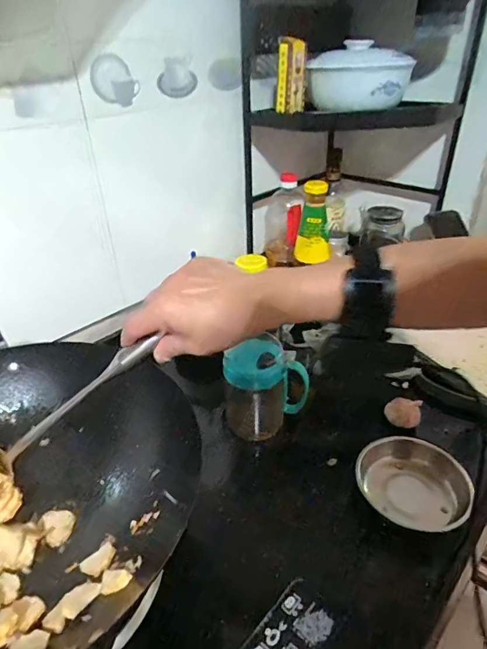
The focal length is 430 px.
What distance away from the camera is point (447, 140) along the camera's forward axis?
2.696ft

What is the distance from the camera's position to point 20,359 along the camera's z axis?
19.67 inches

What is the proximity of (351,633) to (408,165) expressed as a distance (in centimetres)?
86.5

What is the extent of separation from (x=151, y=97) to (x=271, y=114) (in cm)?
20.3

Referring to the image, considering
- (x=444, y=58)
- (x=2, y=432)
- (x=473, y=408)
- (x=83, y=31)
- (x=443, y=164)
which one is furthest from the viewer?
(x=443, y=164)

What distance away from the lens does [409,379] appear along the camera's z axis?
24.99 inches

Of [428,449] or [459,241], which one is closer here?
[459,241]

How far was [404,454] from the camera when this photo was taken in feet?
1.812

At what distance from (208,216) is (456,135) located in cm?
50.9

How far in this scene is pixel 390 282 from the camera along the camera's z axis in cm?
31.1

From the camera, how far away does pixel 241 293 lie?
33.3cm

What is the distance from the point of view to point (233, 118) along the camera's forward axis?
75.5 centimetres

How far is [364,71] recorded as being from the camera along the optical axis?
0.670m

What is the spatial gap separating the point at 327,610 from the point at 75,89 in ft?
2.216

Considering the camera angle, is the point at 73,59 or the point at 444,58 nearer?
the point at 73,59

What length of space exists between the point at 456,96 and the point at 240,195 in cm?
52.8

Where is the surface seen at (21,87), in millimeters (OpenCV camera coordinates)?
(-267, -286, 512)

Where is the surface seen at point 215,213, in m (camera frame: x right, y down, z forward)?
(-0.058, -0.231, 0.884)

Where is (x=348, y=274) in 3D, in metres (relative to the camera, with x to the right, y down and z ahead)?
(0.078, -0.038, 0.318)

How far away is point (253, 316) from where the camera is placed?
13.05 inches

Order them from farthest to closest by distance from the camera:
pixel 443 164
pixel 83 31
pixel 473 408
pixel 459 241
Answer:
pixel 443 164 > pixel 473 408 > pixel 83 31 > pixel 459 241

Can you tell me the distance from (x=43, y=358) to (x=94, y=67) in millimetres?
397
